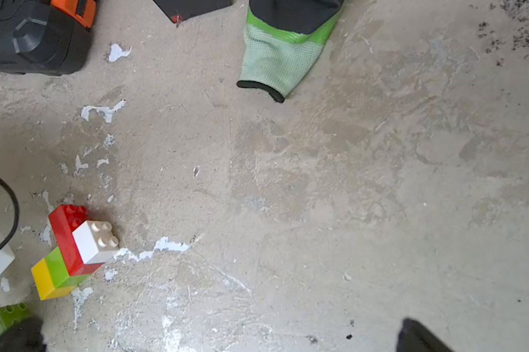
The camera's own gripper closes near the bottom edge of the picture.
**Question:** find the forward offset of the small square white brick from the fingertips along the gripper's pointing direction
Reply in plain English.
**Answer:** Along where the gripper points, the separation between its tips and the small square white brick is 8.0 in.

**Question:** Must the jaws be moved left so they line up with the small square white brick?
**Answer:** Yes

